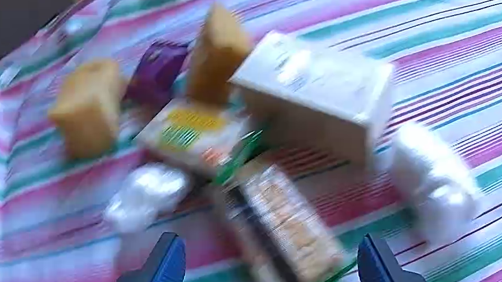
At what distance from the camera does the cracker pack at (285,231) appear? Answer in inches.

Approx. 7.5in.

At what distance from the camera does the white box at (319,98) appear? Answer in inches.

Approx. 8.1in.

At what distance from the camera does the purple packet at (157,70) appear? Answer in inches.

Approx. 11.0in.

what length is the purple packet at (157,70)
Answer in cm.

Approx. 6.4cm.

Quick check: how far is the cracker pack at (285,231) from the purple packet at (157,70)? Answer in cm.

Approx. 17.2cm.

